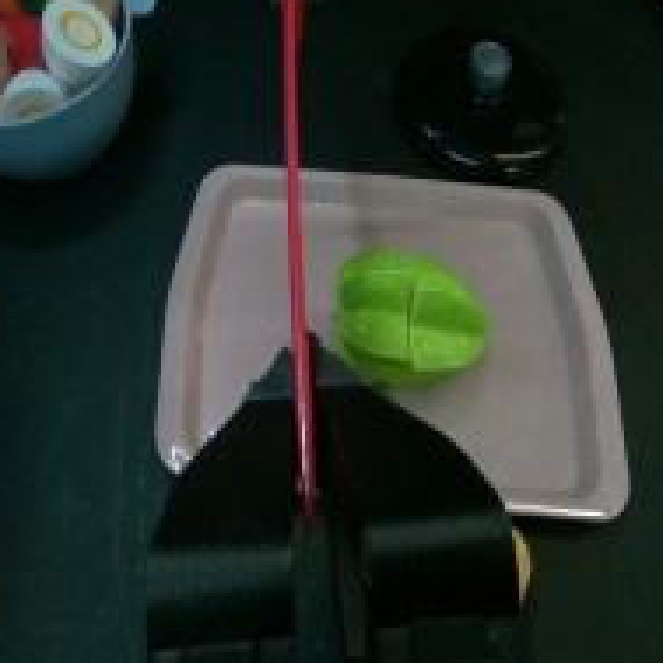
Could you check if point (173, 324) is closer to the camera than 17 centimetres?
Answer:
No.
How far from the camera would you say point (219, 636) is?
Answer:
7.1 centimetres.
How far away from the viewer does point (166, 598) sit?
Answer:
7.0 centimetres.
Distance, point (166, 598) to point (138, 570)?
Answer:
21.2 centimetres.
Need depth of point (68, 285) from the camera.
Answer:
32.9 centimetres.
